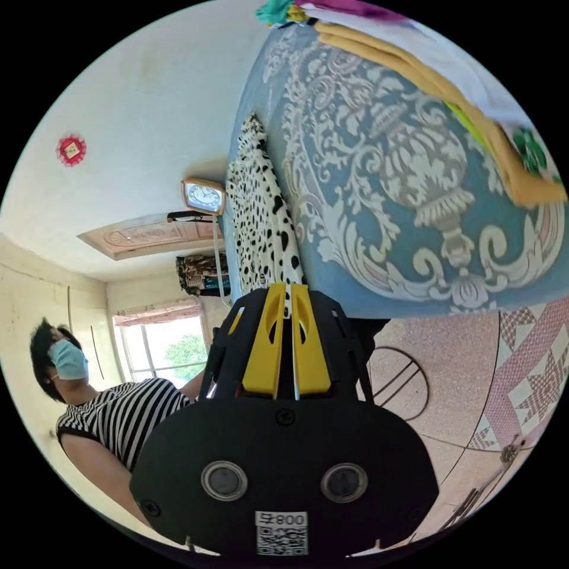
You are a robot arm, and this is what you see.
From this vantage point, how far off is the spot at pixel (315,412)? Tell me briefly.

Around 4.5 cm.

